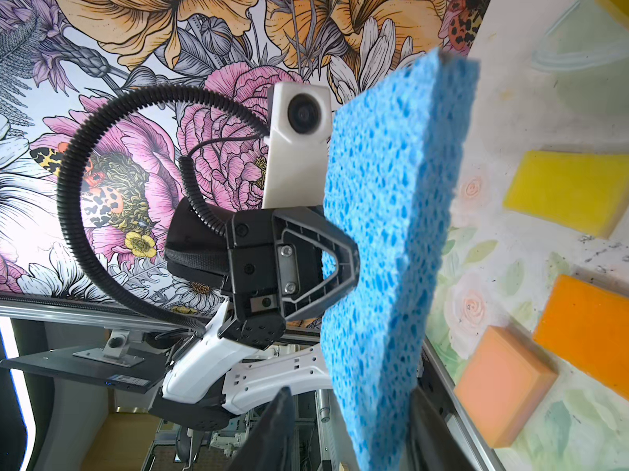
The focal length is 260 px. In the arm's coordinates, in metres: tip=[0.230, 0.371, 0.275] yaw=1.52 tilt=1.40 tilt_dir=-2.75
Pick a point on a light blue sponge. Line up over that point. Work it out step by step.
Light blue sponge: pixel (398, 136)
Going straight down, the gripper lands at: (357, 401)
Error right in the picture ≈ 0.063 m
Error up in the picture ≈ 0.055 m
Picture right, in the arm's axes = (cos(yaw), sin(yaw)) = (cos(1.52), sin(1.52)) = (0.051, 0.999)
Picture up, in the arm's axes = (-sin(yaw), cos(yaw)) = (-0.999, 0.051)
Move = error right × picture right + error up × picture up = 0.063 × (0.051, 0.999) + 0.055 × (-0.999, 0.051) = (-0.052, 0.066) m
Goal = tip + move = (0.230, 0.371) + (-0.052, 0.066) = (0.178, 0.437) m
Length of the move = √((-0.052)² + 0.066²) = 0.084 m
Lined up before the move (within 0.02 m)? 0.084 ≥ 0.02, so no
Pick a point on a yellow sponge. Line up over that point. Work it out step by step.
Yellow sponge: pixel (576, 190)
Going straight down, the gripper lands at: (357, 401)
Error right in the picture ≈ 0.021 m
Error up in the picture ≈ 0.183 m
Picture right, in the arm's axes = (cos(yaw), sin(yaw)) = (cos(1.52), sin(1.52)) = (0.051, 0.999)
Picture up, in the arm's axes = (-sin(yaw), cos(yaw)) = (-0.999, 0.051)
Move = error right × picture right + error up × picture up = 0.021 × (0.051, 0.999) + 0.183 × (-0.999, 0.051) = (-0.182, 0.030) m
Goal = tip + move = (0.230, 0.371) + (-0.182, 0.030) = (0.048, 0.401) m
Length of the move = √((-0.182)² + 0.030²) = 0.184 m
Lined up before the move (within 0.02 m)? 0.184 ≥ 0.02, so no
